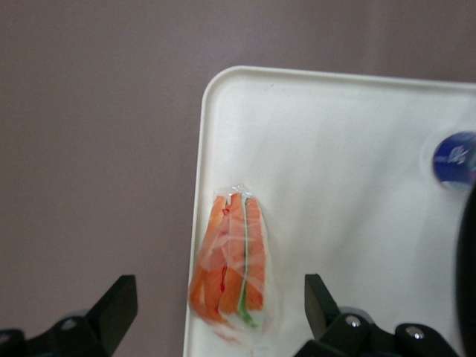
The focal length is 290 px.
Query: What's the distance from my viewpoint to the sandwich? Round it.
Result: 20 centimetres.
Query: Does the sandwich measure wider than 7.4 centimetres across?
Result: No.
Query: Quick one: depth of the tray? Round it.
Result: The depth is 25 centimetres.
